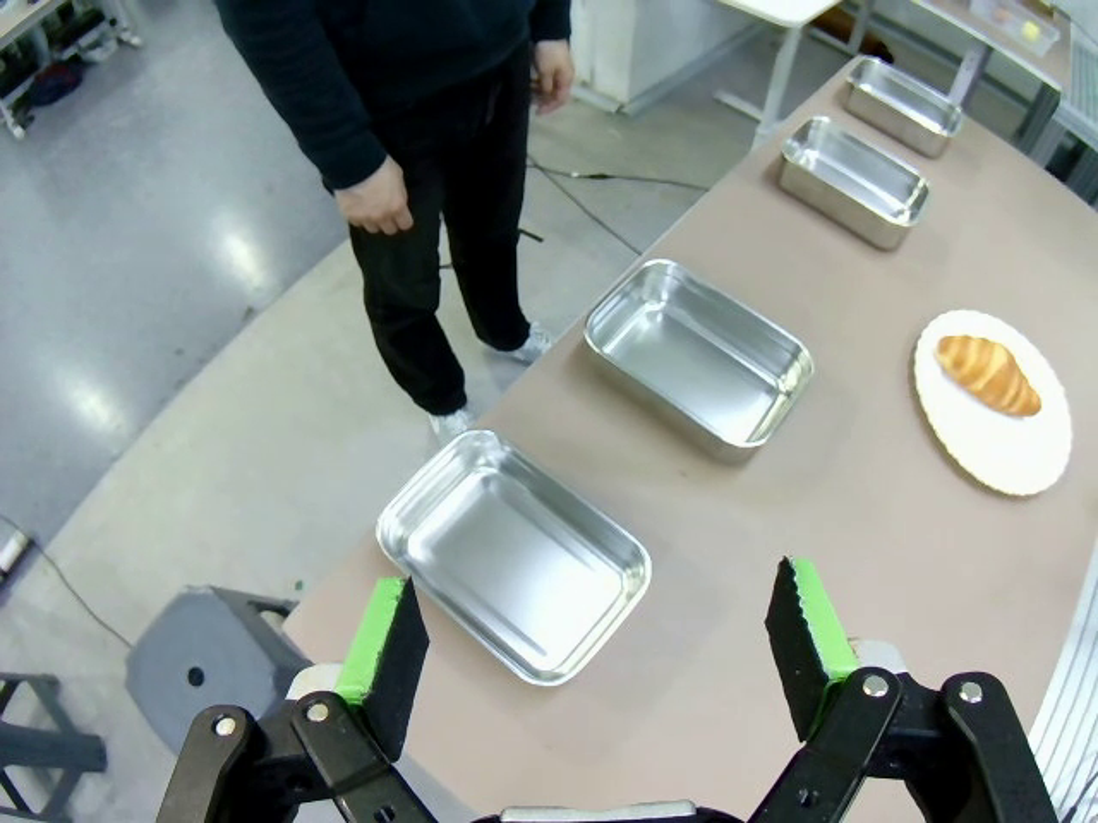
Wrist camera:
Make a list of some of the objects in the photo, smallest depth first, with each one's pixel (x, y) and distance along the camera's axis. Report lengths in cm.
- rectangular metal tray: [536, 573], 48.8 cm
- white plate: [1011, 456], 51.4 cm
- croissant: [982, 367], 53.0 cm
- rectangular metal tray: [716, 367], 57.2 cm
- rectangular metal tray: [872, 192], 68.9 cm
- rectangular metal tray: [904, 108], 78.4 cm
- gray plastic stool: [208, 647], 86.5 cm

